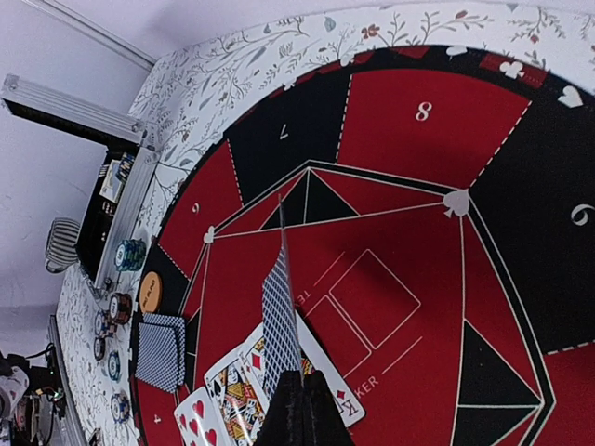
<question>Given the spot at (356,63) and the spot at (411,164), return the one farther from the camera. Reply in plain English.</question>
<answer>the spot at (356,63)</answer>
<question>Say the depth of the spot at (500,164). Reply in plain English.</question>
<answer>About 14.0cm from the camera.</answer>
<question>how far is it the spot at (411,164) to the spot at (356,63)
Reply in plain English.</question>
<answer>The distance is about 10.7cm.</answer>
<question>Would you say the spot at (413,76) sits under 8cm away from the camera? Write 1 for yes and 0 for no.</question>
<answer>0</answer>
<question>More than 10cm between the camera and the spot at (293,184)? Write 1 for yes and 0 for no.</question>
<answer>1</answer>
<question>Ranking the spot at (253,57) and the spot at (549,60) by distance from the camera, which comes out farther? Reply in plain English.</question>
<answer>The spot at (253,57) is the more distant one.</answer>
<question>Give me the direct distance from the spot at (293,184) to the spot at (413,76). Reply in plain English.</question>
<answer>Just about 11.4cm.</answer>
